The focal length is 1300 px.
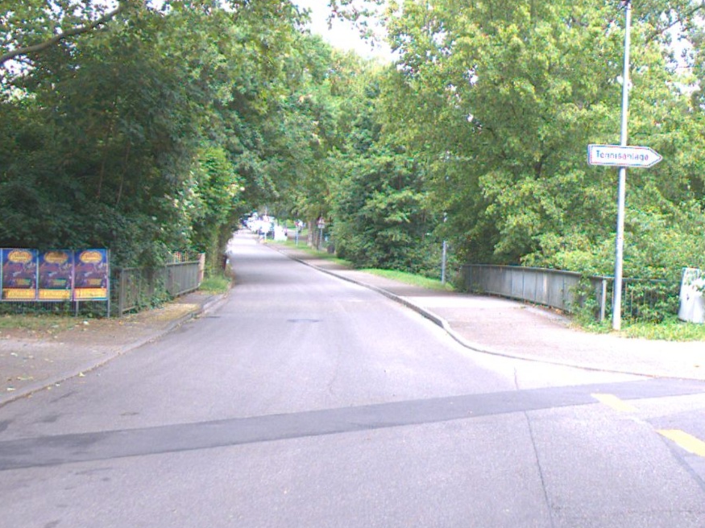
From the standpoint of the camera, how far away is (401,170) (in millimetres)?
76487

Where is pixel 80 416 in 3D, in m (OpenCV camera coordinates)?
(-2.54, 1.37, 12.60)

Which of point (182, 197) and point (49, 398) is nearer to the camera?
point (49, 398)

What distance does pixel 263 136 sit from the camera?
57.1 metres

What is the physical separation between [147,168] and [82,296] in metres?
3.20

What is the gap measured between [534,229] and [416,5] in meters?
8.49

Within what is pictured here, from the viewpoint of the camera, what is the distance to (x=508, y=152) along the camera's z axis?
40462 mm

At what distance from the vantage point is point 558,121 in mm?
39393

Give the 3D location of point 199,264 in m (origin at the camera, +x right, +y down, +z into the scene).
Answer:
(-5.23, 0.01, 45.68)

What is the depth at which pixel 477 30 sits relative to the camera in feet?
128

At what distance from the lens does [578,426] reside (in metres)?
11.9

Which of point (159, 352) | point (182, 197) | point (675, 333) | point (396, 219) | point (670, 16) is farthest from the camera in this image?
point (396, 219)

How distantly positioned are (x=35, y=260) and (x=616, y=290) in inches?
467

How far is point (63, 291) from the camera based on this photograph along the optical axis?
27616 mm

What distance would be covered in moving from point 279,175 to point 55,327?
34.5 metres

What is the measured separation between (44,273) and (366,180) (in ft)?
172

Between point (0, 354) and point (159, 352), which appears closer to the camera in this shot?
point (0, 354)

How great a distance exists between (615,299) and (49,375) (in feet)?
44.0

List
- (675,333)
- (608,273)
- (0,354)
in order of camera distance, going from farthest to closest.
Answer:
1. (608,273)
2. (675,333)
3. (0,354)

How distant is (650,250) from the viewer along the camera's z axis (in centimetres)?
2615

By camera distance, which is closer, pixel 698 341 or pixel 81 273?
pixel 698 341

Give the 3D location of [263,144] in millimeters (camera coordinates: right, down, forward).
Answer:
(-3822, -4902, 56953)

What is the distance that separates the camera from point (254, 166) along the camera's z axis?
182 feet
